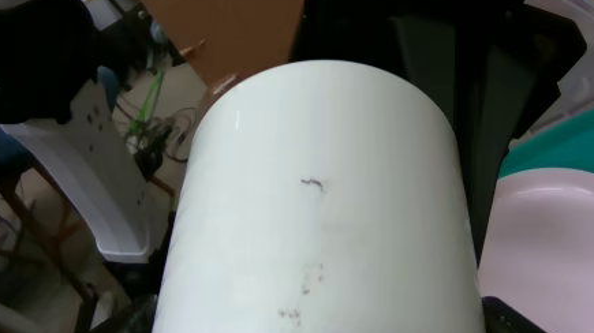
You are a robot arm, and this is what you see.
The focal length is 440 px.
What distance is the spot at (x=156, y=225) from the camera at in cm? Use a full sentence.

The spot at (x=156, y=225) appears at a camera distance of 44.5 cm.

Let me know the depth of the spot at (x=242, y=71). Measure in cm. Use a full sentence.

The picture puts the spot at (x=242, y=71) at a depth of 107.6 cm.

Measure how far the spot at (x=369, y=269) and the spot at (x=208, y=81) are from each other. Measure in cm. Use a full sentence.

The direct distance between the spot at (x=369, y=269) and the spot at (x=208, y=81) works out to 106.8 cm.

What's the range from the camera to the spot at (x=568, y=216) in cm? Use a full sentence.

Along the camera's viewing axis, the spot at (x=568, y=216) is 42.7 cm out.

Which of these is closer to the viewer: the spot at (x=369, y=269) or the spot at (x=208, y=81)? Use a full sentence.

Checking the spot at (x=369, y=269) against the spot at (x=208, y=81), the one with less depth is the spot at (x=369, y=269).

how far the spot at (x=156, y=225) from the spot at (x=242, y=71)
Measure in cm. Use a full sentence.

The straight-line distance between the spot at (x=156, y=225) and the spot at (x=242, y=71) is 69.4 cm.

